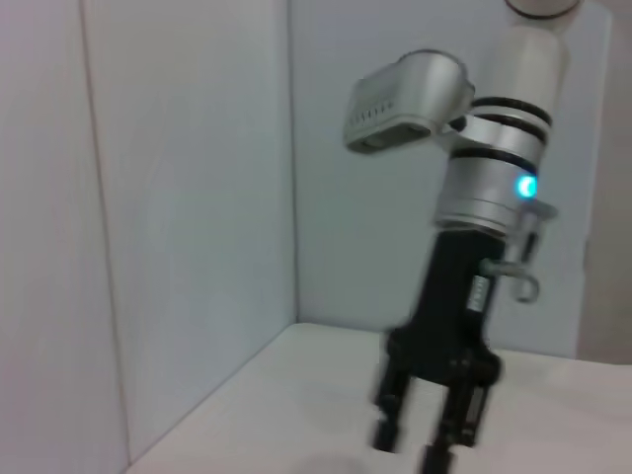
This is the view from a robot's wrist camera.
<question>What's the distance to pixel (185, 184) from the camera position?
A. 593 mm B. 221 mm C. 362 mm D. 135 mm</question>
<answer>A. 593 mm</answer>
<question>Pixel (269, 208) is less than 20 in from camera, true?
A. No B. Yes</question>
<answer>A. No</answer>
